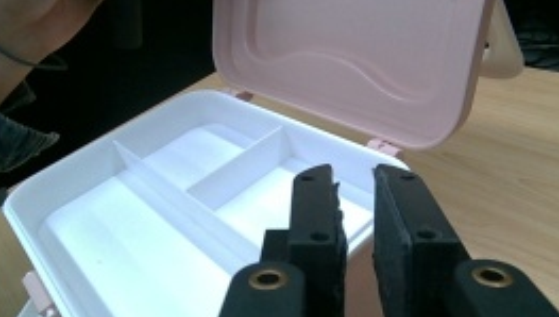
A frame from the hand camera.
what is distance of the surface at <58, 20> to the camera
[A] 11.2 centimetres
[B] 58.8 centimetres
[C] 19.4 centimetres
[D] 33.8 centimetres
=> D
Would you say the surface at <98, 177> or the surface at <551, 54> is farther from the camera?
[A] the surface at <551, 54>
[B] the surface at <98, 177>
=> A
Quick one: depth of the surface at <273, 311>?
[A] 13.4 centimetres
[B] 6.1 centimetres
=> B
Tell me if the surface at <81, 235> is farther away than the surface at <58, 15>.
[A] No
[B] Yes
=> A
